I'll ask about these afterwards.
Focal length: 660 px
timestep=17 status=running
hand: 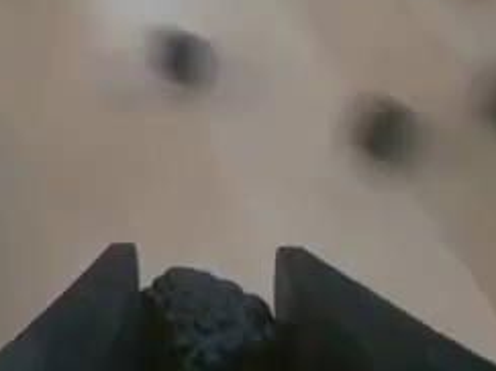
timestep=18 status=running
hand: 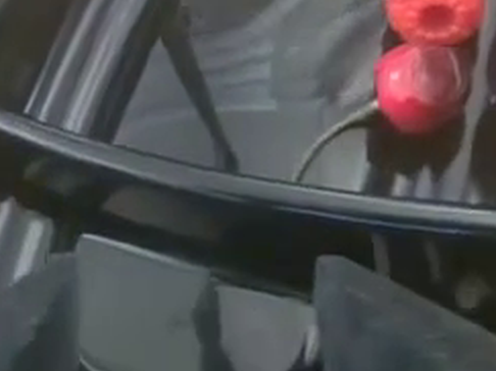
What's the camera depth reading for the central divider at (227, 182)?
13.4 centimeters
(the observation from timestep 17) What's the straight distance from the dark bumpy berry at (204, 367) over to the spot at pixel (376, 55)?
25.1 centimeters
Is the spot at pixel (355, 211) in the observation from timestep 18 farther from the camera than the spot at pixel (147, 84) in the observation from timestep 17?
No
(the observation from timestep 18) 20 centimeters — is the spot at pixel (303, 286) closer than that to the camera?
Yes
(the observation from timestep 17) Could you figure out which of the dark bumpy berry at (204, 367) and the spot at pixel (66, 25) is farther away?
The spot at pixel (66, 25)
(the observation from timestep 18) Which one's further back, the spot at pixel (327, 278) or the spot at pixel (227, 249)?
The spot at pixel (227, 249)
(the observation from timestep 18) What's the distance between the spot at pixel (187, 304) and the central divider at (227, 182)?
4.1 centimeters
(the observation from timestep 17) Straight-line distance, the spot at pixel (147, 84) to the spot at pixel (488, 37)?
15.8 centimeters
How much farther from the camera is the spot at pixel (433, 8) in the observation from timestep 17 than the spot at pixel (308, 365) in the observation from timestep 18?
18.1 centimeters
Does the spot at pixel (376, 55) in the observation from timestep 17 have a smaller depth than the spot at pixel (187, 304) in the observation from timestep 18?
No
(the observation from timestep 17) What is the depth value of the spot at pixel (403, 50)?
31.9 centimeters
